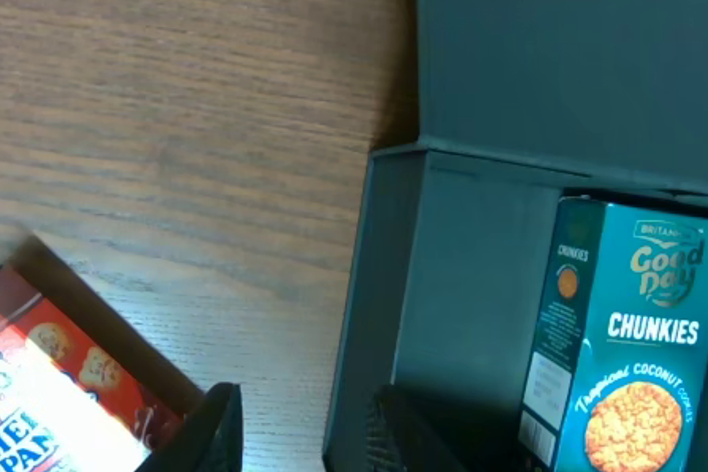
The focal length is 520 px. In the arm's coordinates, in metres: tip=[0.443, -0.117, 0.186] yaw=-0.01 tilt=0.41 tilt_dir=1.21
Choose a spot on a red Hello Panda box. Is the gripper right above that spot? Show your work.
Red Hello Panda box: at (7, 376)
Spot straight below the gripper: (249, 262)
Gap right in the image ≈ -0.114 m
Gap up in the image ≈ -0.046 m
Image right, in the arm's axes = (cos(yaw), sin(yaw)) = (cos(-0.01), sin(-0.01)) = (1.000, -0.010)
Image up, in the arm's axes = (-sin(yaw), cos(yaw)) = (0.010, 1.000)
Move = gap right × image right + gap up × image up = -0.114 × (1.000, -0.010) + (-0.046) × (0.010, 1.000) = (-0.114, -0.045) m
Goal = tip + move = (0.443, -0.117) + (-0.114, -0.045) = (0.329, -0.162) m
Length of the move = √((-0.114)² + (-0.045)²) = 0.123 m
Lined up (within 0.02 m)? 0.123 ≥ 0.02, so no
